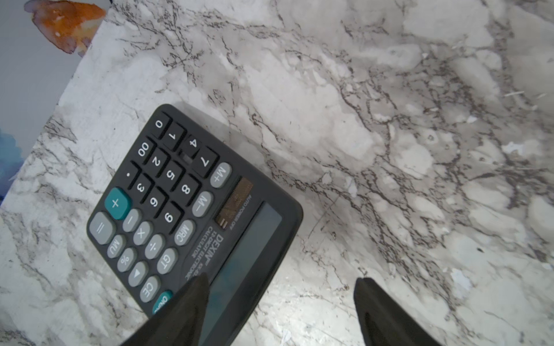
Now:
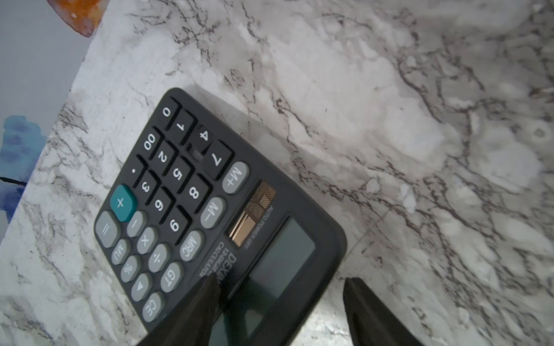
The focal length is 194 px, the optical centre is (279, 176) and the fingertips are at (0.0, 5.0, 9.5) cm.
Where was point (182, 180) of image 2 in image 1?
[174, 180]
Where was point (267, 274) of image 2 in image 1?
[248, 247]
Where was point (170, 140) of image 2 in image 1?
[162, 147]
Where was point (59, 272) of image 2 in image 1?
[43, 277]
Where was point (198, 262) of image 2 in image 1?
[190, 245]
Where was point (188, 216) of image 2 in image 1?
[181, 209]
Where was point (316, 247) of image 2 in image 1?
[282, 219]
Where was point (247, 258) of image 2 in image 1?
[232, 236]
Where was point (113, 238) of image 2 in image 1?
[108, 235]
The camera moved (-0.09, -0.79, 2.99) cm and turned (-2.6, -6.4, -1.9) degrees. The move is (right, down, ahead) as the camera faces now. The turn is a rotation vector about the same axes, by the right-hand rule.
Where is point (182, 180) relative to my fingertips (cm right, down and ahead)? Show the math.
Same point in image 1: (174, 180)
Lens distortion: small
Without the rotation = (174, 180) rotated by (2.6, 6.4, 1.9) degrees = (201, 168)
Shift in x = 201 - 182 = 19 px
Pixels from centre = 201 - 279 = -78 px
Depth = (focal length · move right - pixels from centre · move ahead) / shift = (194 · (-0.09) - (-78) · 2.99) / 19 = (-17.46 - (-233.22)) / 19 = 215.76 / 19 = 11.4 cm
Right of the camera = (x - centre x) · depth / focal length = (182 - 279) · 11.4 / 194 = -5.7 cm
Down from the camera = (y - centre y) · depth / focal length = (180 - 176) · 11.4 / 194 = 0.2 cm
Offset = (right, down, depth) - fingertips = (-5.7, 0.2, 11.4) - (0.0, 5.0, 9.5) = (-5.7, -4.8, 1.9) cm
Would closing now pinch that exact spot? no
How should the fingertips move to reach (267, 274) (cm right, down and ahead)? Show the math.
Same point in image 1: (248, 247)
Lens distortion: small
Without the rotation = (248, 247) rotated by (2.6, 6.4, 1.9) degrees = (268, 236)
Shift in y = 236 - 274 = -38 px
Pixels from centre = 236 - 176 = 60 px
Depth = (focal length · move down - pixels from centre · move ahead) / shift = (194 · (-0.79) - 60 · 2.99) / (-38) = (-153.26 - 179.4) / (-38) = -332.66 / (-38) = 8.8 cm
Right of the camera ≈ -0.6 cm
Down from the camera ≈ 4.2 cm
Offset = (right, down, depth) - fingertips = (-0.6, 4.2, 8.8) - (0.0, 5.0, 9.5) = (-0.6, -0.8, -0.7) cm
Would closing now pinch that exact spot? maybe
